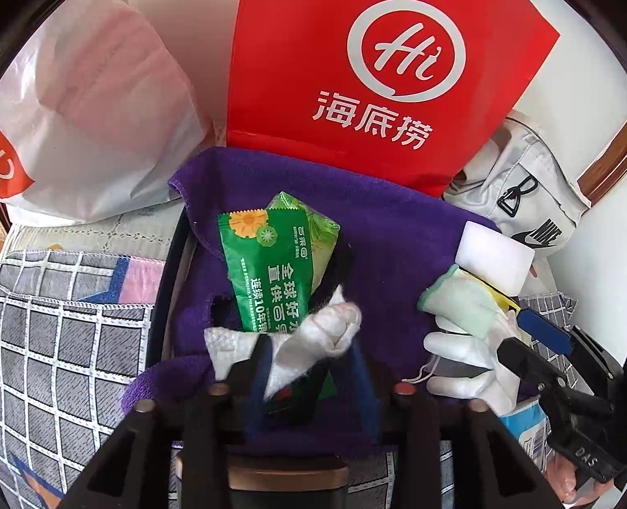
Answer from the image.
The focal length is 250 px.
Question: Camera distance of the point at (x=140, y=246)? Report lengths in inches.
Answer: Approx. 6.4 inches

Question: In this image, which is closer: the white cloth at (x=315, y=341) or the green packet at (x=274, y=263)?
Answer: The white cloth

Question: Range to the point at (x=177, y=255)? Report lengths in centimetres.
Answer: Approx. 14.4 centimetres

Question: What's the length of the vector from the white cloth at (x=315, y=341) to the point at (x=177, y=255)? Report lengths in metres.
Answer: Approx. 0.102 metres

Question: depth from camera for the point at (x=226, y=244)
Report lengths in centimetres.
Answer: Approx. 13.1 centimetres

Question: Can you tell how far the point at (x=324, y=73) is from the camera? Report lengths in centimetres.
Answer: Approx. 14.0 centimetres

